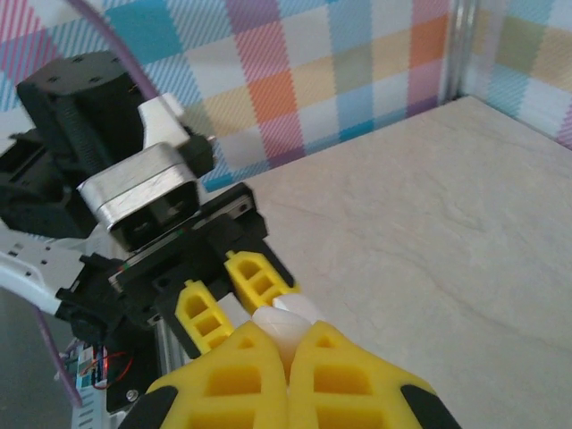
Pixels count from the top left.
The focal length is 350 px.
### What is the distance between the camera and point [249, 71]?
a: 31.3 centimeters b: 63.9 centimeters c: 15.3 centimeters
b

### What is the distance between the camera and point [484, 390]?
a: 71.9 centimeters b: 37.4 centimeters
b

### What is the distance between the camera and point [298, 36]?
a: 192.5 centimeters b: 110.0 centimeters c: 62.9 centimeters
c

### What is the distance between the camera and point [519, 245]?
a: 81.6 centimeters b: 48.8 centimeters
b

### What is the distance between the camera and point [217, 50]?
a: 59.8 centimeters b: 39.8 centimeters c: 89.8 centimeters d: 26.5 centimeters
a

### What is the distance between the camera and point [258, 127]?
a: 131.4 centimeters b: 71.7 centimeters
b

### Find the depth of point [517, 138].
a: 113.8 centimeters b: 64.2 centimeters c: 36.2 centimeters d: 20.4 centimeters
b

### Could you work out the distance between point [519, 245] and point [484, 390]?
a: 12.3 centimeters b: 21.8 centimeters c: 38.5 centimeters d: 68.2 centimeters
b

